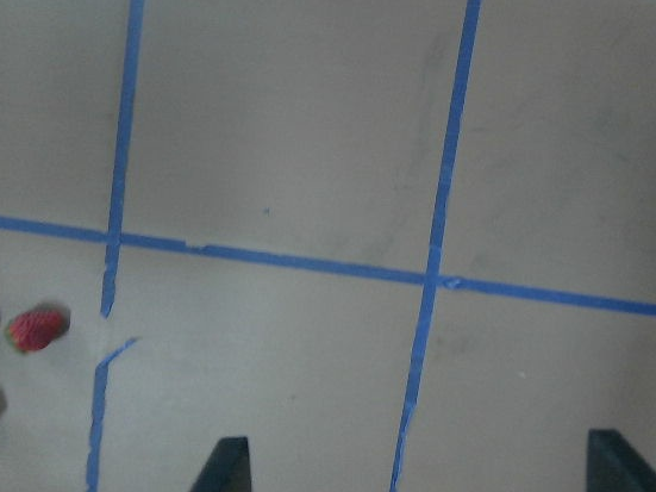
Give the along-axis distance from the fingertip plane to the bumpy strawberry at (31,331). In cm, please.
approximately 23.6 centimeters
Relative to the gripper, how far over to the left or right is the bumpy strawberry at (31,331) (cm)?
left by 26.3 centimeters
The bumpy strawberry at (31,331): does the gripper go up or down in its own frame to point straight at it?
down
